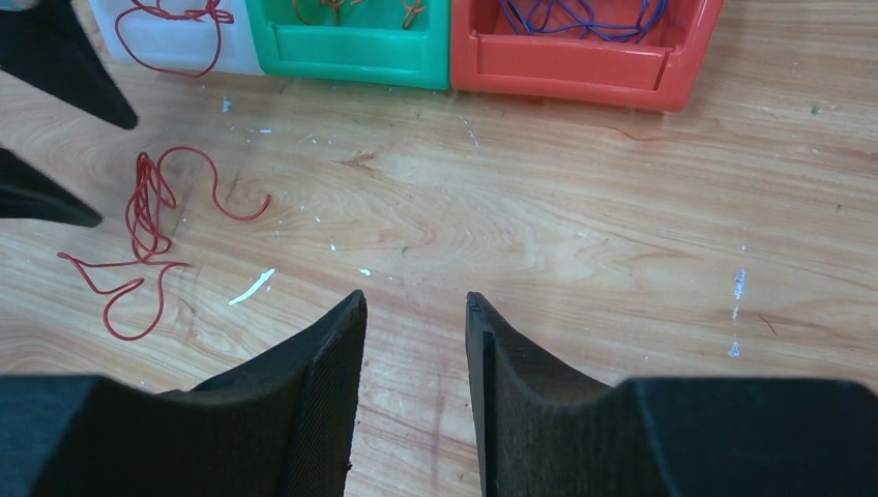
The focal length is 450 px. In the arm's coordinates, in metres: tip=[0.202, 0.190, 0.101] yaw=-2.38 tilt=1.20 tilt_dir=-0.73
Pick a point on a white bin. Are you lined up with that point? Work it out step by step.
White bin: pixel (172, 44)
Going straight down, the gripper lands at: (459, 337)
Gap right in the image ≈ -0.177 m
Gap up in the image ≈ 0.184 m
Image right, in the arm's axes = (cos(yaw), sin(yaw)) = (cos(-2.38), sin(-2.38)) = (-0.724, -0.690)
Image up, in the arm's axes = (-sin(yaw), cos(yaw)) = (0.690, -0.724)
Move = gap right × image right + gap up × image up = -0.177 × (-0.724, -0.690) + 0.184 × (0.690, -0.724) = (0.255, -0.011) m
Target = tip + move = (0.202, 0.190) + (0.255, -0.011) = (0.457, 0.179) m
Length of the move = √(0.255² + (-0.011)²) = 0.255 m
Lined up (within 0.02 m)? 0.255 ≥ 0.02, so no
